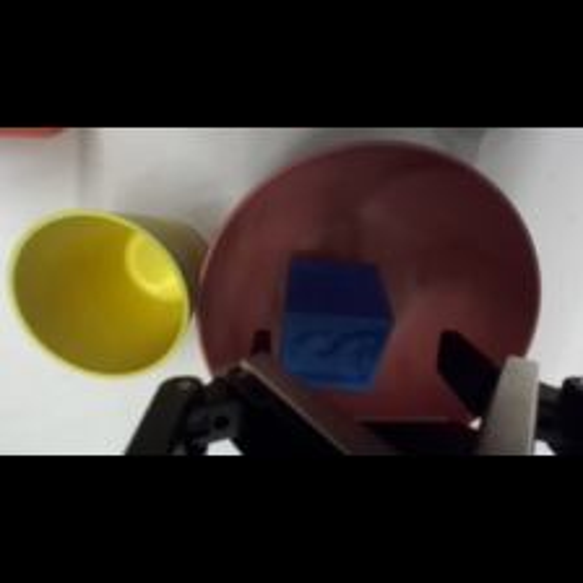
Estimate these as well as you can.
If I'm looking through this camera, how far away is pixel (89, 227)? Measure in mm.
156

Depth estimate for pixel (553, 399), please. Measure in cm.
10.2

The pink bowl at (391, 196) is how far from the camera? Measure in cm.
18.4

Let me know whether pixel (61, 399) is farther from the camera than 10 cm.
Yes

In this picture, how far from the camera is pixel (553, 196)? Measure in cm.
19.9

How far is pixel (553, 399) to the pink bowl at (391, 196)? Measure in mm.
126

